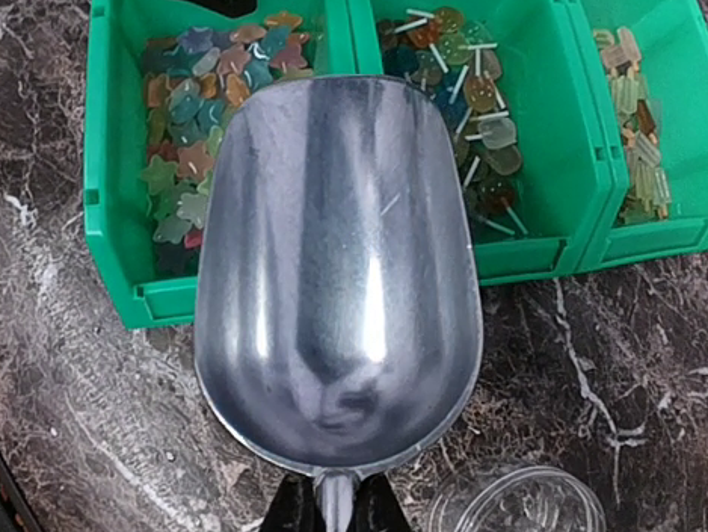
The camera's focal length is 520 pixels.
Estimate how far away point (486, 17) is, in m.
0.301
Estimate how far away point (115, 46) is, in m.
0.221
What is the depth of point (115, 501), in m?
0.249
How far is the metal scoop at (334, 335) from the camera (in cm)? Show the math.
True span ~ 5.5 cm
Edges: (195, 335), (480, 335)
Span in pixels = 480 - 195 = 285 px
Distance from the camera = focal length * true span / span in pixels = 520 * 5.5 / 285 = 10.0 cm
